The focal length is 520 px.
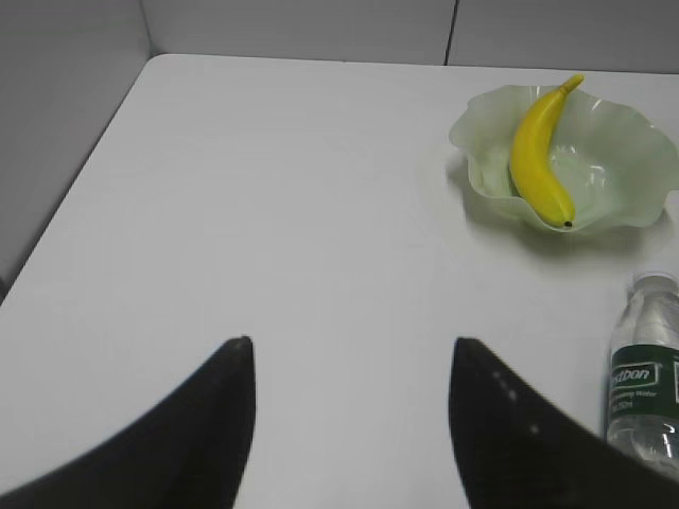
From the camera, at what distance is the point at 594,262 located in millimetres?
468

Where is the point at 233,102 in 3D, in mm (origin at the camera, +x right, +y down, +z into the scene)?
(-129, -162, 638)

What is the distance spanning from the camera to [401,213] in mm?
508

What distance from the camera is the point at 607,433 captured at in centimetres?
34.0

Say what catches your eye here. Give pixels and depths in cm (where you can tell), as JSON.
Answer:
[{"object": "plate", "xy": [637, 202], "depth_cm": 48.8}, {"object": "water bottle", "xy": [647, 378]}, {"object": "banana", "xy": [539, 147], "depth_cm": 51.9}]

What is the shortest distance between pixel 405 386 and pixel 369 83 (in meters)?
0.422

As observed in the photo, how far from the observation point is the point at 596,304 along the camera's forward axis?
43.6 cm

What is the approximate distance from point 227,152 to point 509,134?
1.008 feet

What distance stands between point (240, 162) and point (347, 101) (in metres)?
0.168

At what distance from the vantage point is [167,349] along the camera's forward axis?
40.2 centimetres

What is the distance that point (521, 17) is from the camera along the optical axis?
65.4cm

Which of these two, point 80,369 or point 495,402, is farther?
point 80,369

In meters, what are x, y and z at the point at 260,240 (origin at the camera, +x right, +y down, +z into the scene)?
(-0.073, 0.005, 0.481)

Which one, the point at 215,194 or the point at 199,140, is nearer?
the point at 215,194

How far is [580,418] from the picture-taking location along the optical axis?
14.55 inches

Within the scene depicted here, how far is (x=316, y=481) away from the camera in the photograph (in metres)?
0.338

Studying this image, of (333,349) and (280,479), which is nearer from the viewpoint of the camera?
(280,479)

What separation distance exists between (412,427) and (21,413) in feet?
0.891
